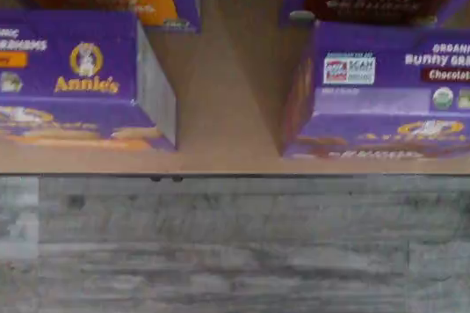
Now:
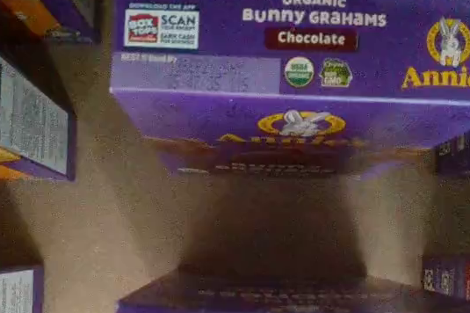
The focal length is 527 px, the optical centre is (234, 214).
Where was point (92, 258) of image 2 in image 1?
[215, 95]
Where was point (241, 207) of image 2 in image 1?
hidden
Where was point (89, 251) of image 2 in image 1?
[212, 90]
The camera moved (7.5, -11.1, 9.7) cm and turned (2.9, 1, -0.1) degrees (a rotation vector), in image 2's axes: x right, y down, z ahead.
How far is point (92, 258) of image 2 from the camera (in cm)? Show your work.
Same point in image 1: (215, 95)
Lens distortion: small
Corrected for the turn = (215, 95) rotated by (-2.9, -1, 0.1) degrees = (206, 123)
Disparity in y = 123 − 258 = -135 px
Pixels from centre = 123 − 214 = -91 px
Depth = (focal length × move down − pixels from centre × move ahead) ÷ disparity = (527 × (-11.1) − (-91) × 9.7) ÷ (-135) = (-5849.7 − (-882.7)) ÷ (-135) = -4967 ÷ (-135) = 36.8 cm
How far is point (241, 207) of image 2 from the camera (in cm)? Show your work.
Same point in image 1: hidden, so can't triangulate
Depth by eye ≈ 37.6 cm
